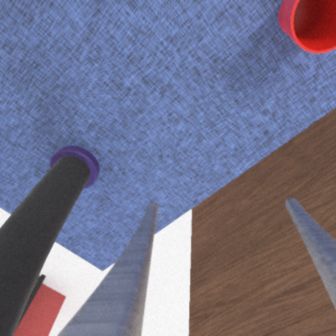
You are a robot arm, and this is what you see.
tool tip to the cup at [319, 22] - 0.37m
